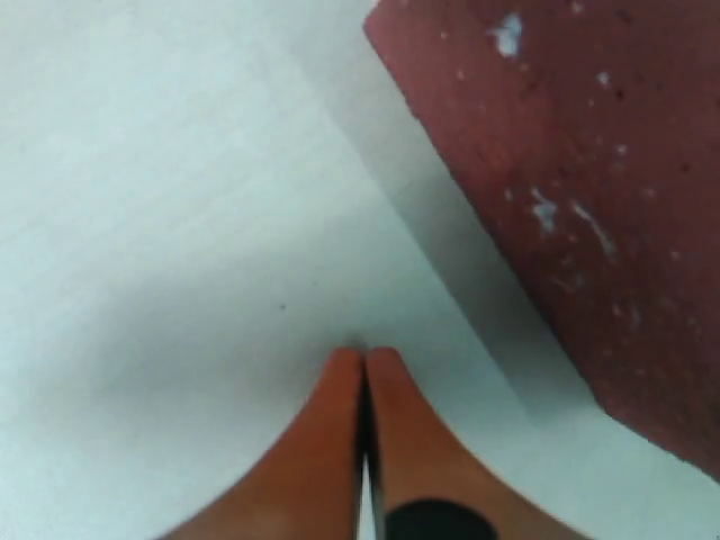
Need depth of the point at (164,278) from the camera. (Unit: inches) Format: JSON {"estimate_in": 4.6}
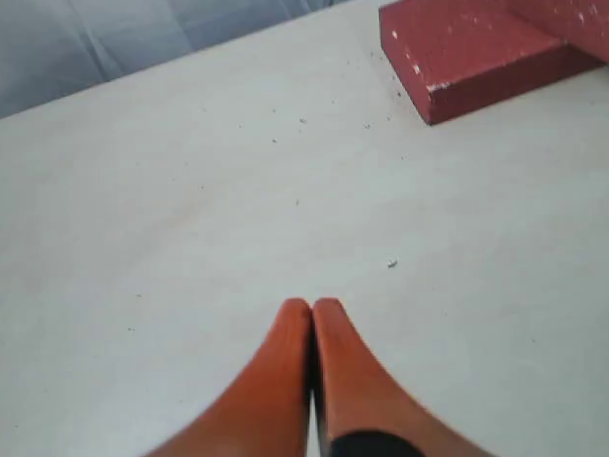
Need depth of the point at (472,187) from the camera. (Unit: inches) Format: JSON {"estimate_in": 15.5}
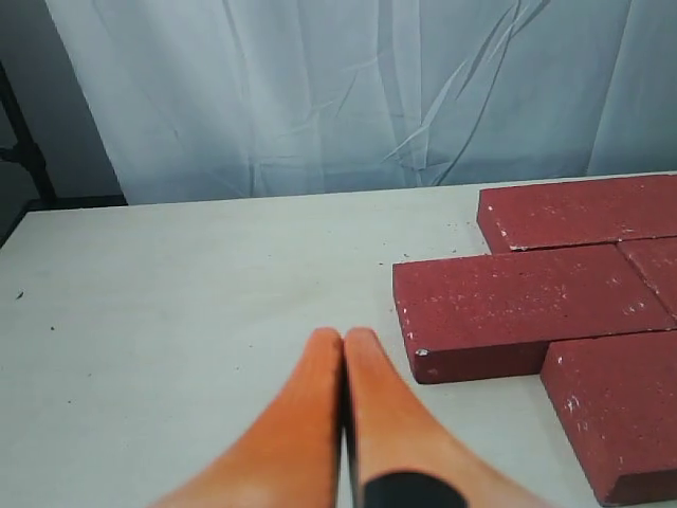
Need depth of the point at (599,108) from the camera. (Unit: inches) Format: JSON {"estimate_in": 28.2}
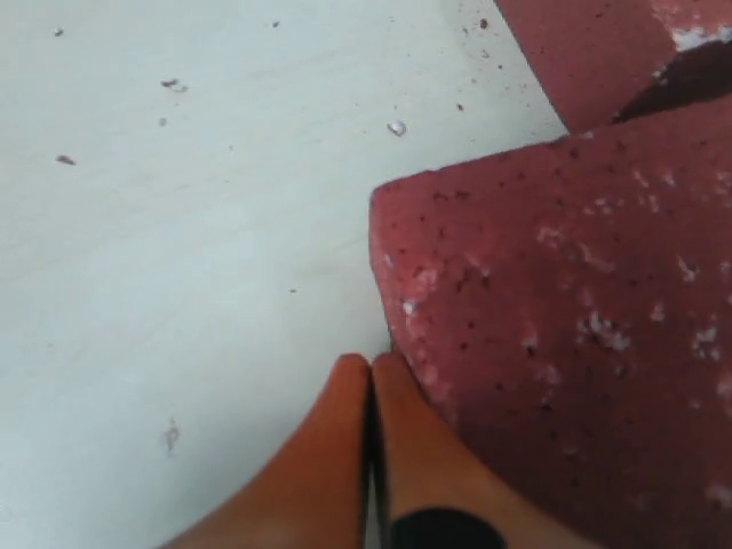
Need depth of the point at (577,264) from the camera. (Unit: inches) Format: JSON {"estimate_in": 4.0}
